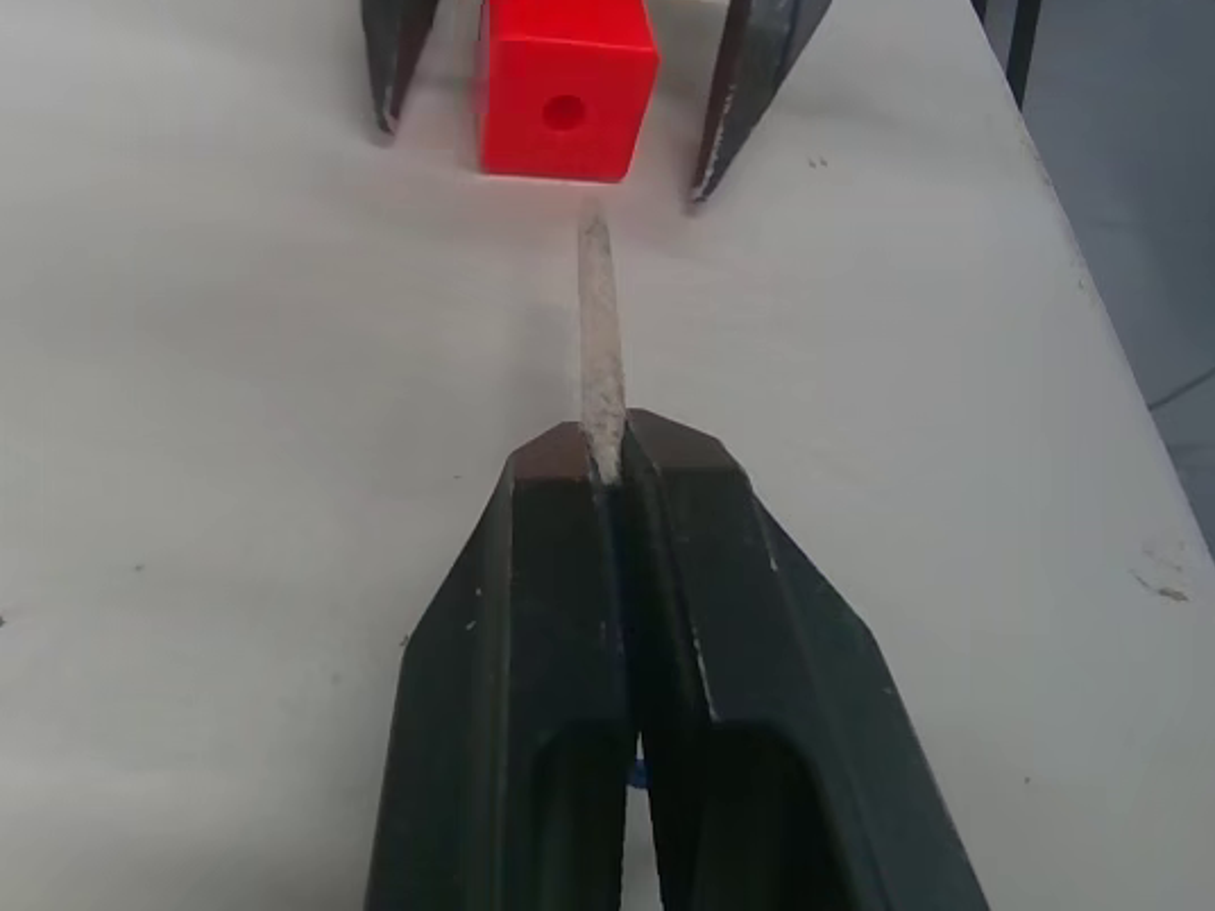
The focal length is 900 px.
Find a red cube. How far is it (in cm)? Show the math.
Position in the image: (567, 50)
Opposite edges: (478, 61), (654, 77)
Size in the image = √((654 − 478)² + (77 − 61)²) = 177 px
Real size ≈ 2.9 cm
Distance = focal length × real size ÷ size in the image = 900 × 2.9 ÷ 177 = 14.7 cm
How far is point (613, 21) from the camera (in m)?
0.150
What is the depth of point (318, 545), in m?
0.111
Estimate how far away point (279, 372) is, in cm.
12.5
